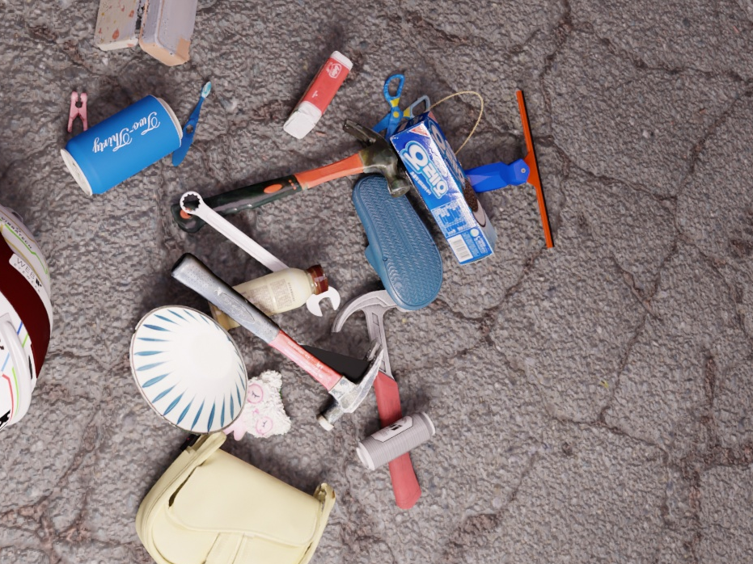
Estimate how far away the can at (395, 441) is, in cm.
103.5
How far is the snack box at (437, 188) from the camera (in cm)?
108.1
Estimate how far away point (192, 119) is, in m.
1.025
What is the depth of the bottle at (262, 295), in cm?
100.8
